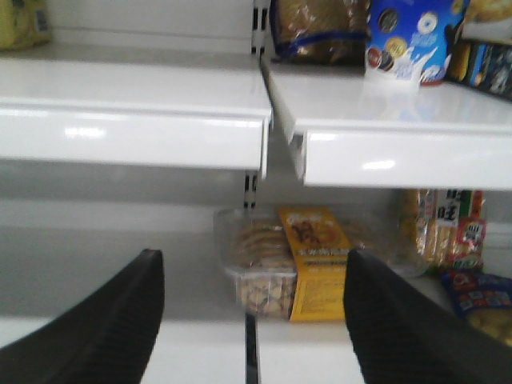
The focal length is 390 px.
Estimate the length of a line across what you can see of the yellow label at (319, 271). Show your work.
Physical size ≈ 15.5 cm
Edges: (312, 207), (325, 319)
Size in the image = √((325 - 312)² + (319 - 207)²) = 113 px
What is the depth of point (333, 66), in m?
0.439
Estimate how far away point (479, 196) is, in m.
0.554
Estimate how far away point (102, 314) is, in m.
0.080
